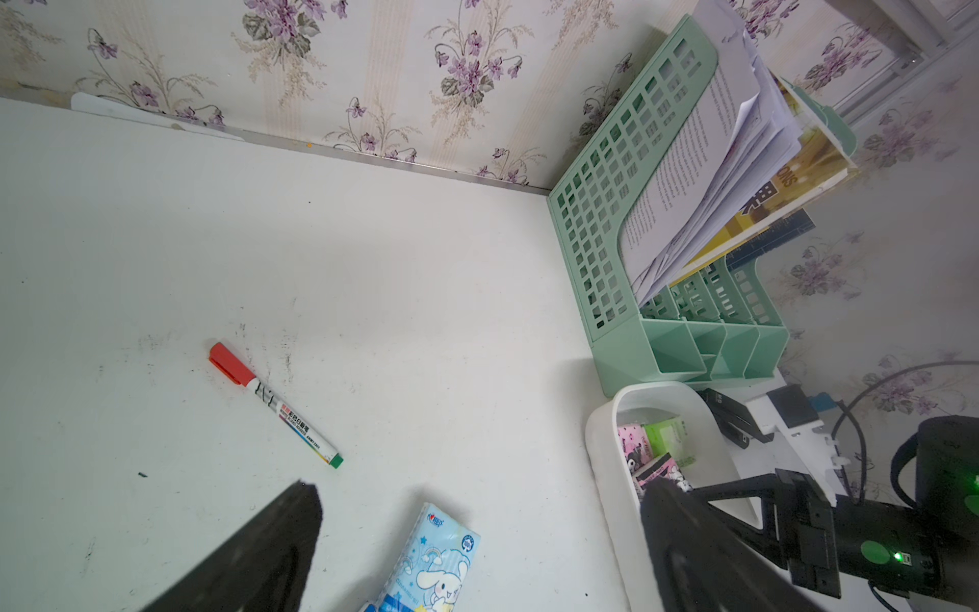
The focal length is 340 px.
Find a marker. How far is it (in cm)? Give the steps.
Position in the image: (236, 371)
Endpoints: (211, 348), (339, 464)
Size in pixels = sqrt((339 - 211)^2 + (464 - 348)^2) = 173 px
Actual size ≈ 14.2 cm
Depth = focal length * actual size / size in pixels = 340 * 14.2 / 173 = 27.9 cm
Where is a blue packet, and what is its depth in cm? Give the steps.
Position in the image: (423, 587)
Endpoints: (401, 555), (461, 584)
Size in pixels = sqrt((461 - 401)^2 + (584 - 555)^2) = 67 px
Actual size ≈ 5.3 cm
Depth = focal length * actual size / size in pixels = 340 * 5.3 / 67 = 26.9 cm
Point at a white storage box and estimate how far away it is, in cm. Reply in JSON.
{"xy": [650, 402], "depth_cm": 44.0}
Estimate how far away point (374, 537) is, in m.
0.28
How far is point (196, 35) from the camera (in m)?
0.35
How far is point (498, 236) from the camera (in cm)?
50.3
